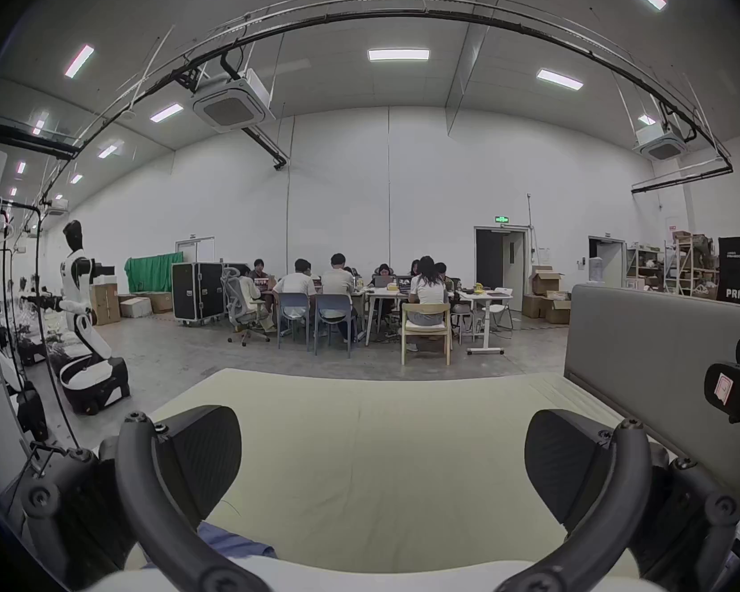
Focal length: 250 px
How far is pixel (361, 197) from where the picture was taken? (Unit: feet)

19.3 feet.

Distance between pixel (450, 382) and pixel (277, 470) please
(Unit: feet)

3.1 feet.

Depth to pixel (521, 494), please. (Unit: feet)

1.5 feet.

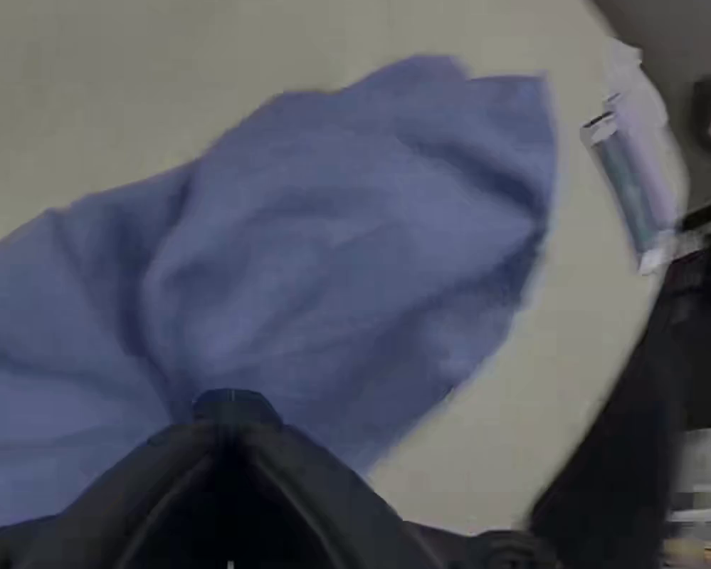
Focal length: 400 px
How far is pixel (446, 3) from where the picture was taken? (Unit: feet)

1.0 feet.

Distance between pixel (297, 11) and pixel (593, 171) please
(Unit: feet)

1.0 feet.

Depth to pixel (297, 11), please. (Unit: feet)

0.7 feet.

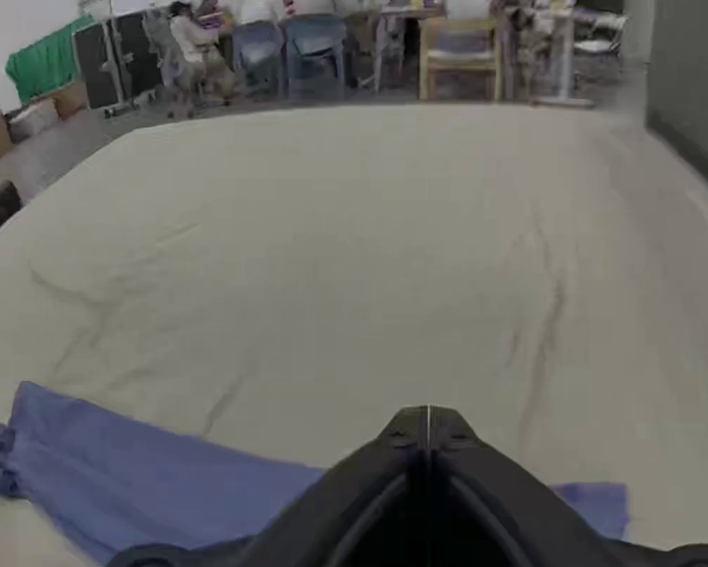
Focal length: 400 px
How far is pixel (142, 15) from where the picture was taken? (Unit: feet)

14.2 feet.

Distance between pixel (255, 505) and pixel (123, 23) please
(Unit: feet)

19.6 feet.

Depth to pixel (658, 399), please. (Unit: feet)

1.1 feet.

